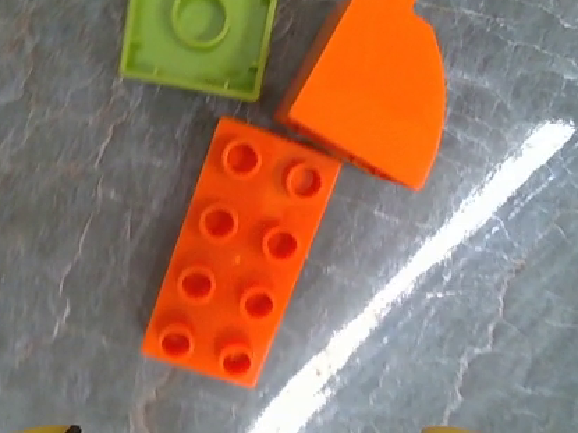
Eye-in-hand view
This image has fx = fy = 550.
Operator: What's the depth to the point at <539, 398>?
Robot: 164 mm
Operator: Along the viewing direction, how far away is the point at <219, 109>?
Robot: 137 mm
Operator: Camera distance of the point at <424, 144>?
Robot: 114 mm
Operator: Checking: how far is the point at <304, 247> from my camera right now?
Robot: 135 mm
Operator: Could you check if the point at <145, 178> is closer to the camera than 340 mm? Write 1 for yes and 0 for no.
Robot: 1
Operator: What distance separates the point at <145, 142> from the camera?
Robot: 136 mm
